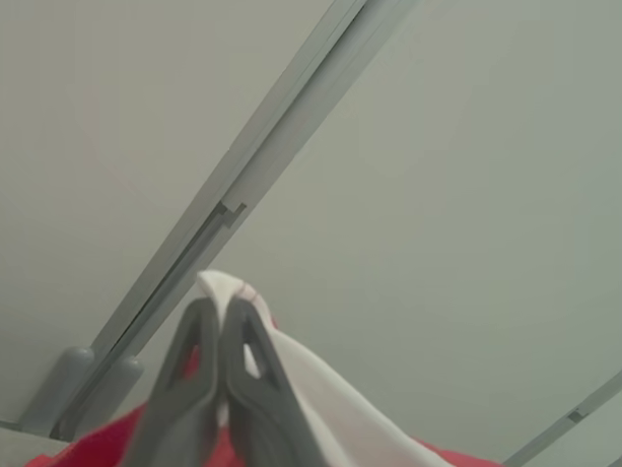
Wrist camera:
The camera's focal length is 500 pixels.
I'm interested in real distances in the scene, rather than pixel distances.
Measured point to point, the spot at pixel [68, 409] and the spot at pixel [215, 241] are 302mm apart.
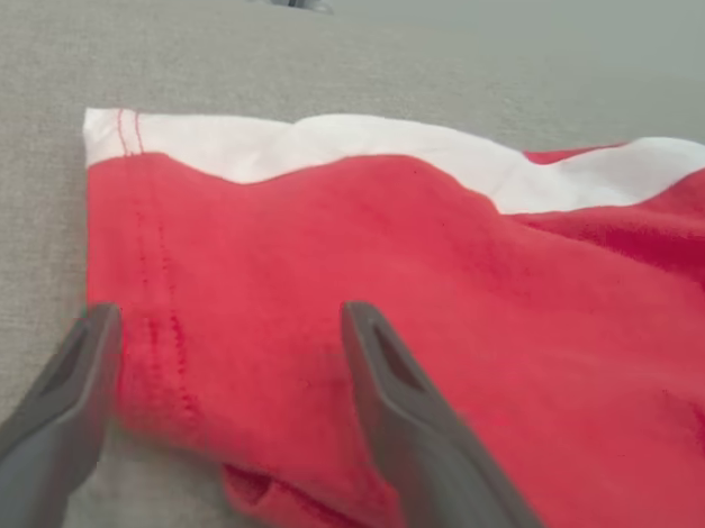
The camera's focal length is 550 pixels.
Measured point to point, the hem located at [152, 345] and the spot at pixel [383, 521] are 58mm apart.
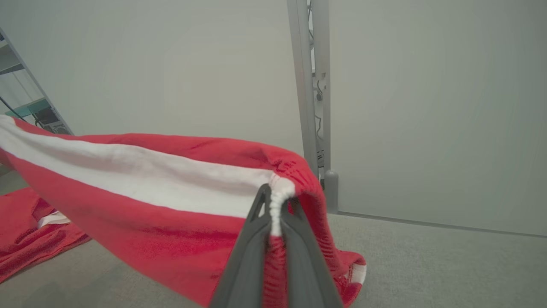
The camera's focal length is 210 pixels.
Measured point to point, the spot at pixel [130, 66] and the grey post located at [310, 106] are 534mm apart.
